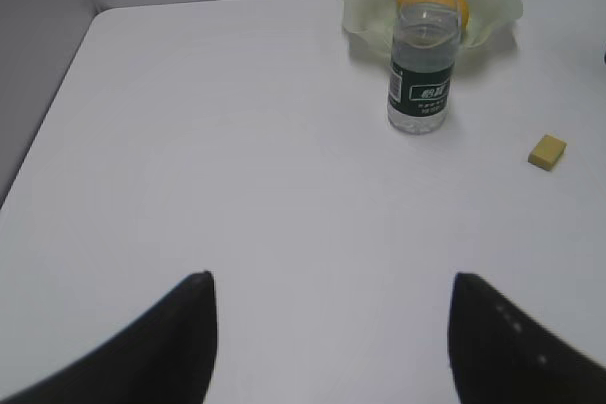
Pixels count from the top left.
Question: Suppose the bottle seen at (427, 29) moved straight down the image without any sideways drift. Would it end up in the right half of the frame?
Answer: yes

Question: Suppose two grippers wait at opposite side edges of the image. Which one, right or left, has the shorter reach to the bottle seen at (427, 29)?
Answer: right

